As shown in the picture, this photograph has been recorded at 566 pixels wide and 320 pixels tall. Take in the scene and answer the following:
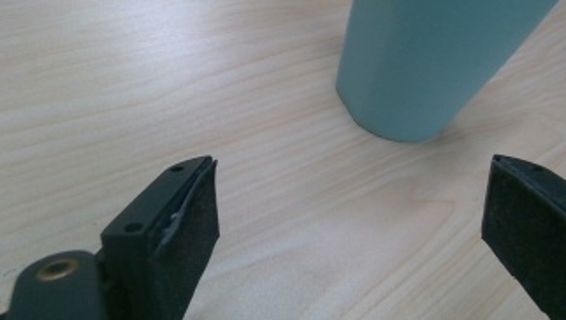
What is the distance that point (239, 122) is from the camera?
0.652ft

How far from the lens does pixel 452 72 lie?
162 millimetres

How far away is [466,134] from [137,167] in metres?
0.183

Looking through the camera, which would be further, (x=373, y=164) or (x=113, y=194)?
(x=373, y=164)

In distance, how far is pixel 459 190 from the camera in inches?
7.75

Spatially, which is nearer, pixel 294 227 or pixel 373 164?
pixel 294 227

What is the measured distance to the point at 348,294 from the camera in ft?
0.509

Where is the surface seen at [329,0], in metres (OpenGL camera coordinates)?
(0.036, 0.121, -0.286)

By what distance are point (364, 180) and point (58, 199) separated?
13.4 cm

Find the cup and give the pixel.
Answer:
(440, 36)

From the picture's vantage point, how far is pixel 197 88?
20.8 cm

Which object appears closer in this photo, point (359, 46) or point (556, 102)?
point (359, 46)

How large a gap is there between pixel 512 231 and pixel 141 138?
0.513ft

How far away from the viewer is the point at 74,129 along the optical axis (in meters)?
0.180

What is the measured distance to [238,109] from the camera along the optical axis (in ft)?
0.667

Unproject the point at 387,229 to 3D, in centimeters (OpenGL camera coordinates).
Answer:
(4.9, -3.3, -17.6)

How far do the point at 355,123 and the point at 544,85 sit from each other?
6.70 inches

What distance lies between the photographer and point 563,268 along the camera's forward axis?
0.222ft
